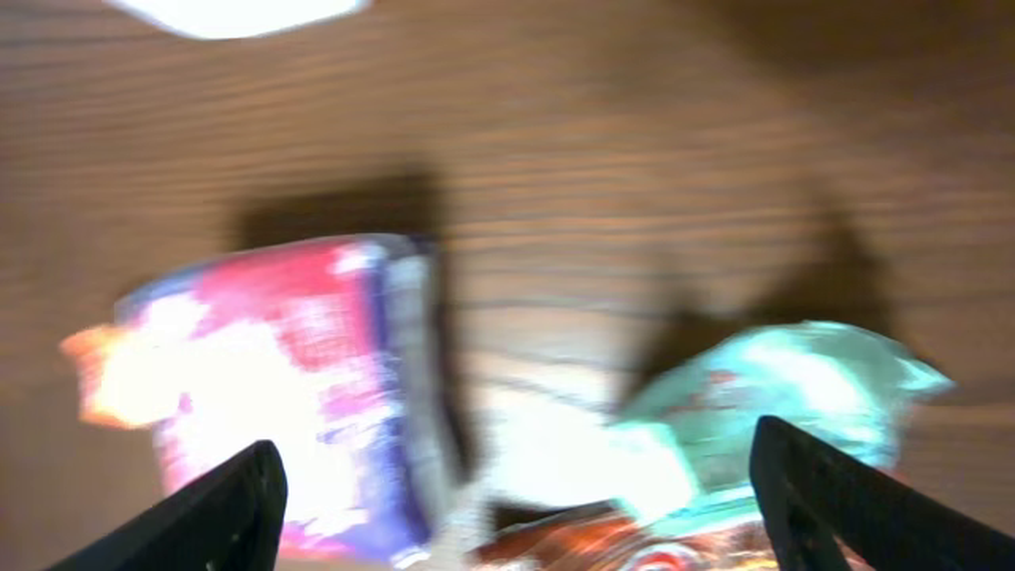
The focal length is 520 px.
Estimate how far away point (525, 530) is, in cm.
24.2
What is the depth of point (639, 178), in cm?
19.9
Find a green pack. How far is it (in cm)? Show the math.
Pixel: (819, 373)
Endpoints: (622, 475), (919, 360)
Span in pixels = √((919 - 622)² + (475 - 360)²) = 318 px
Physical span ≈ 11.3 cm
Depth = focal length × physical span / span in pixels = 520 × 11.3 / 318 = 18.5 cm
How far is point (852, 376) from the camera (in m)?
0.16
